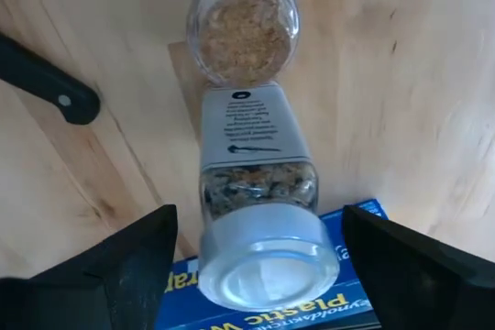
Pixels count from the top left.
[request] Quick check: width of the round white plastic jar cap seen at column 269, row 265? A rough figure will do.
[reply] 4 cm
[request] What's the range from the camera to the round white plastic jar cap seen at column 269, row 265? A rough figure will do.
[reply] 8 cm
